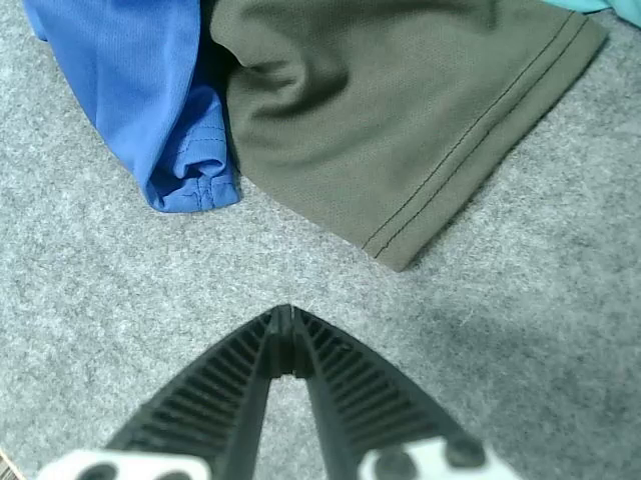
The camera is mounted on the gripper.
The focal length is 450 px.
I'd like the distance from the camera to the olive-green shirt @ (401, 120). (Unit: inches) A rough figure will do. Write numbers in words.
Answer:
Eight inches
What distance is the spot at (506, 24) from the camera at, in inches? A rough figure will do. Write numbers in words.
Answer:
Eight inches
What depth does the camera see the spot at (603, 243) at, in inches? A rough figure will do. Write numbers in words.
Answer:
Seven inches
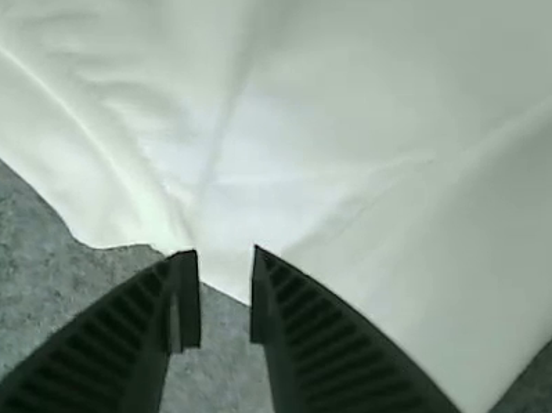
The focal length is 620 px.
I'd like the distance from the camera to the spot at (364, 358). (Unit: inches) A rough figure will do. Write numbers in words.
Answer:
Four inches
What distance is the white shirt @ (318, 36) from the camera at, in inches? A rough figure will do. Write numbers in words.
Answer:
Six inches
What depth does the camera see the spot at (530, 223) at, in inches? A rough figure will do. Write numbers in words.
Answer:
Eight inches
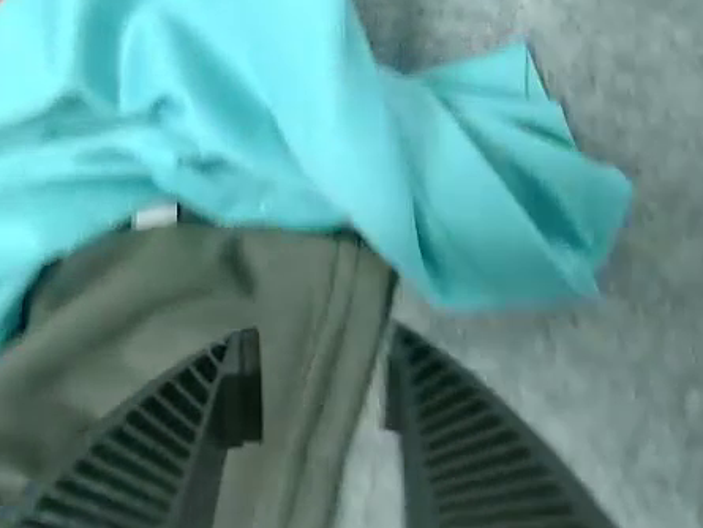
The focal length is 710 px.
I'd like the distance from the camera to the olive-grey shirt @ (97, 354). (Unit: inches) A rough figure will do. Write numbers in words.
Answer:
Nine inches
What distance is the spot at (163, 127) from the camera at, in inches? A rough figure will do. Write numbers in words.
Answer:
Eight inches
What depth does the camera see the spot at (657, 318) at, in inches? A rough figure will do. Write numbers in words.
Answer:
Nine inches
